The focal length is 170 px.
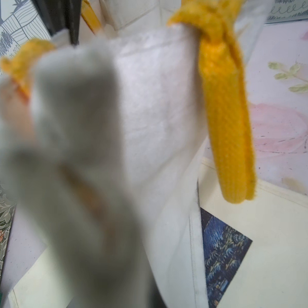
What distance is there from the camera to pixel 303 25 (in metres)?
0.368

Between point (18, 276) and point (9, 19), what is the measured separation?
54.3 cm

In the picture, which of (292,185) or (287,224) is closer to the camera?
(287,224)

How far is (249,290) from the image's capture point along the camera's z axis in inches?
7.39

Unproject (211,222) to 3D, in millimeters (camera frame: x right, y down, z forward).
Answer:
(70, 81, 233)

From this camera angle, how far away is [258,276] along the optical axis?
0.191 m

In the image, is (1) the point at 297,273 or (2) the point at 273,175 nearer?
(1) the point at 297,273

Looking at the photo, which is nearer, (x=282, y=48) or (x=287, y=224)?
(x=287, y=224)

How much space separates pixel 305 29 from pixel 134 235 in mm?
471

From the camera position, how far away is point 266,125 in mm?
291

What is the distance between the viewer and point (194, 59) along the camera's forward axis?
0.062 m

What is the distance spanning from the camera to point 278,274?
187 mm

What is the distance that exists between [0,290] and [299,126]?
22.47 inches

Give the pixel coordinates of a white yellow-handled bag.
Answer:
(151, 107)

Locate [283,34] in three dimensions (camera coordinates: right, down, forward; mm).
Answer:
(248, -219, 374)

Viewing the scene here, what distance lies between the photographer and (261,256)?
198 millimetres

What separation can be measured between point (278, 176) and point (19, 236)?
491 millimetres

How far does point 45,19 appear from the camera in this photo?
7.9 centimetres
